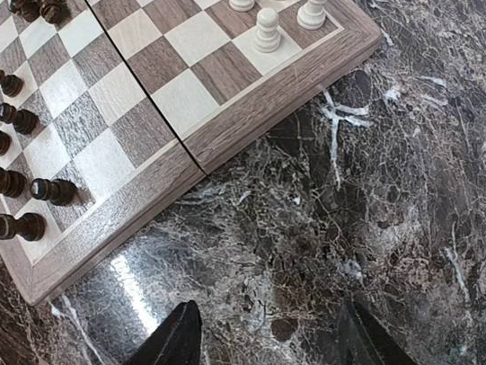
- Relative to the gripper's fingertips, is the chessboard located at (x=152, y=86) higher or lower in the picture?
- Higher
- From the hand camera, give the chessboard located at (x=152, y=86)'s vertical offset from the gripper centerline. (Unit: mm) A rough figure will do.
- 55 millimeters up
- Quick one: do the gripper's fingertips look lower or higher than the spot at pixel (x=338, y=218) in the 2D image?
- Lower
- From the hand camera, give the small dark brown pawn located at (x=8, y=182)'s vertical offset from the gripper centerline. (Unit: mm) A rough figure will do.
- 18 millimeters up
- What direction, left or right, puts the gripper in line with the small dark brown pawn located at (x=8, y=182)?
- Left
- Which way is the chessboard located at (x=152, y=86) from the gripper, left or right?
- Left
